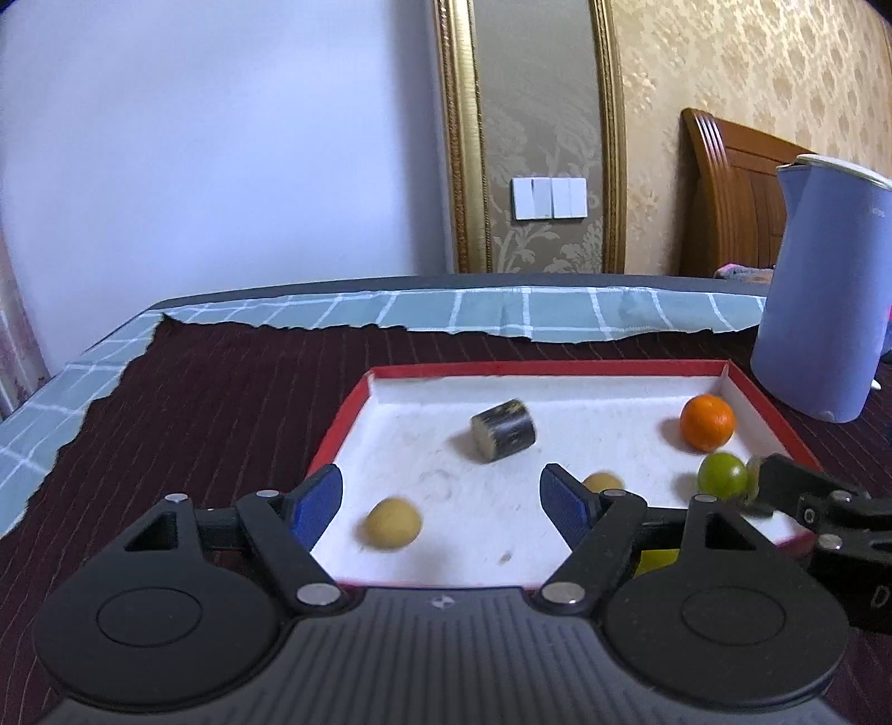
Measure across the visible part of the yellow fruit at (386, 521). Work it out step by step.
True size ~ 2.8 cm
Endpoints: (372, 508), (410, 544)
Size in the image = sqrt((410 - 372)**2 + (544 - 508)**2) = 52 px
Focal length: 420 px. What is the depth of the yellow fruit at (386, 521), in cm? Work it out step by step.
Distance = focal length * true size / size in the image = 420 * 2.8 / 52 = 22.6 cm
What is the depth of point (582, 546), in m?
0.074
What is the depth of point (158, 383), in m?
0.409
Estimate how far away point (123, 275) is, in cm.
81.1
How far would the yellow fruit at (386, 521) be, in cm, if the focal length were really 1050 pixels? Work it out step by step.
Distance = focal length * true size / size in the image = 1050 * 2.8 / 52 = 56.5 cm
